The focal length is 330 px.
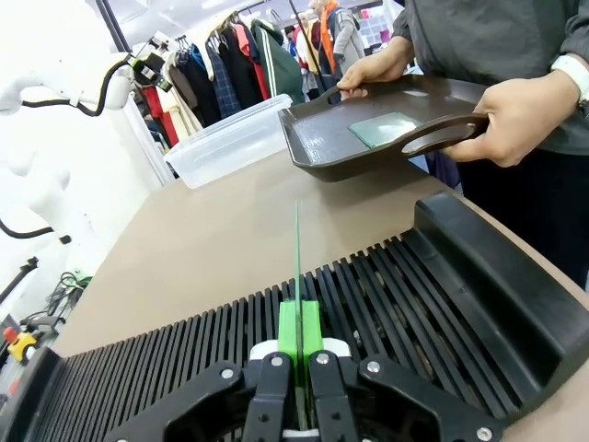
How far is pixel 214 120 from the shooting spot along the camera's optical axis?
1889mm

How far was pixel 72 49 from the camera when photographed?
0.719 metres

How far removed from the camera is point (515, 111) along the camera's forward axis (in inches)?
9.48

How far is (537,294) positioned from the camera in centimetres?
13.9

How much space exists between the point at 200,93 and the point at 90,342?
175.3 cm

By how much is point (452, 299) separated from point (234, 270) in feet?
0.770

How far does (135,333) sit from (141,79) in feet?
2.276

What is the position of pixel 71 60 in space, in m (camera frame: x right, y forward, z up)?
(-0.655, 0.721, 0.494)

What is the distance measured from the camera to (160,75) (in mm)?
742

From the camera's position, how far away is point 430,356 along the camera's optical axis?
0.170 metres

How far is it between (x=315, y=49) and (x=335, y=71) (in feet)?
1.754

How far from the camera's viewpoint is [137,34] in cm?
407.5

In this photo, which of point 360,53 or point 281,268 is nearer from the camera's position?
point 281,268

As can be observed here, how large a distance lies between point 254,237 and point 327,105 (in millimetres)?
348

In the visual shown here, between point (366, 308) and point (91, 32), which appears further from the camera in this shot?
point (91, 32)

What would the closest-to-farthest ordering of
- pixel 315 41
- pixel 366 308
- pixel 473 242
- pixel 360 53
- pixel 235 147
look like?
pixel 473 242 → pixel 366 308 → pixel 235 147 → pixel 360 53 → pixel 315 41

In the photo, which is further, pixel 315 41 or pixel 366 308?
pixel 315 41

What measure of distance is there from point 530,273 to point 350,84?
533 millimetres

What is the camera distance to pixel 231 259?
38.3 cm

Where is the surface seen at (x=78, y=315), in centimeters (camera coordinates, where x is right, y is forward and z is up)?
(-33.7, 42.8, -13.4)

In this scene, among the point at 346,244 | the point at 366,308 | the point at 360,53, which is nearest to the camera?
the point at 366,308

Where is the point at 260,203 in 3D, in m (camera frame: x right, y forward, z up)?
(-0.053, 0.507, 0.040)

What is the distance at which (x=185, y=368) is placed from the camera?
230mm
